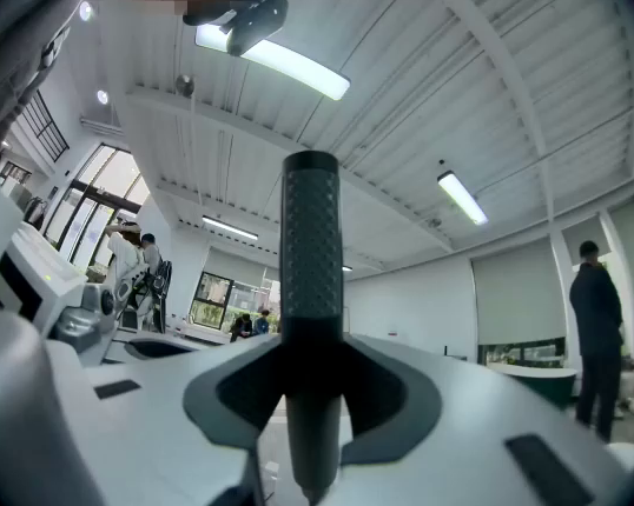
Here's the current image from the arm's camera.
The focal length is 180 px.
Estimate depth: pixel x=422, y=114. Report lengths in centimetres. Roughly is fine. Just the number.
119
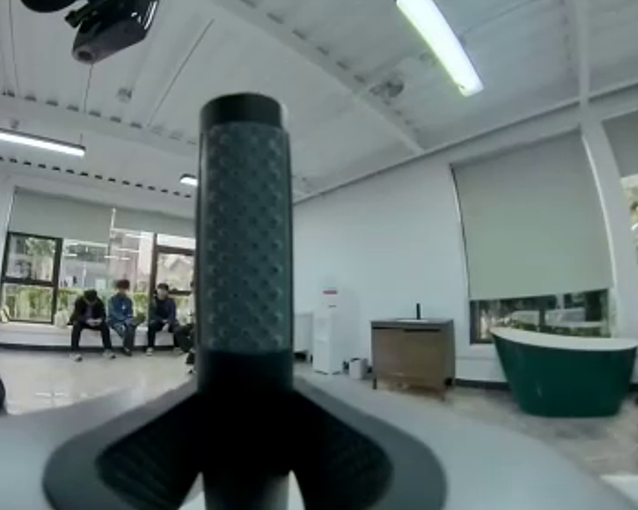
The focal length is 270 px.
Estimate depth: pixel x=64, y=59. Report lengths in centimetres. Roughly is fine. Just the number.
129
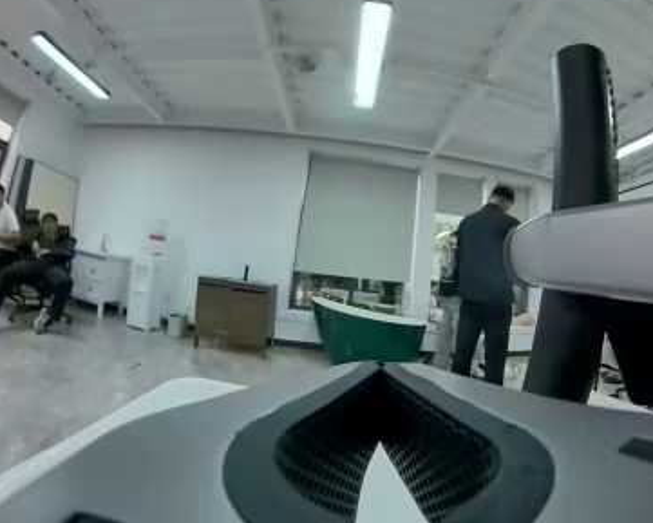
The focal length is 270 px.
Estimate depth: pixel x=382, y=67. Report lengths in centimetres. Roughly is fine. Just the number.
209
